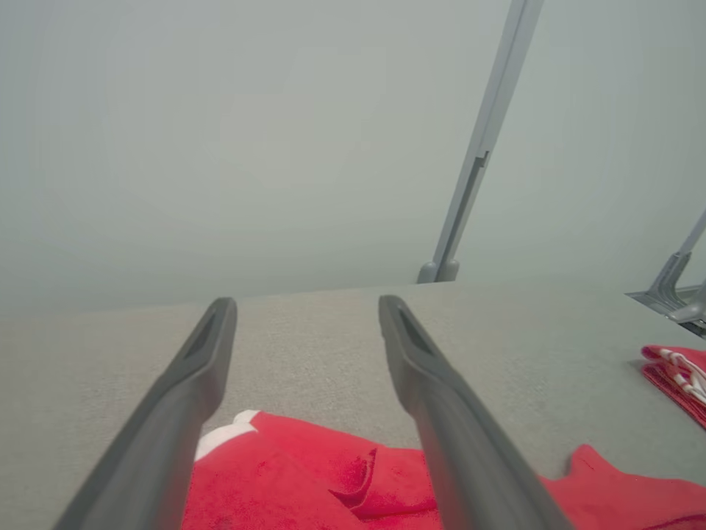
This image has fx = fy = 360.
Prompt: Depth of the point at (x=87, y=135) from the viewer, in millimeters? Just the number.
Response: 505

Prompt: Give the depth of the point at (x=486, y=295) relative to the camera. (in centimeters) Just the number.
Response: 52.7

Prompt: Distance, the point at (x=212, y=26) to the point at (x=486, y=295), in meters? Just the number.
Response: 0.545

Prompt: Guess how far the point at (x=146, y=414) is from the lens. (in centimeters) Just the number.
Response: 6.4

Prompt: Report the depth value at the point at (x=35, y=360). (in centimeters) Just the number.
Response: 28.4

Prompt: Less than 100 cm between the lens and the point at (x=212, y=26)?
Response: Yes.

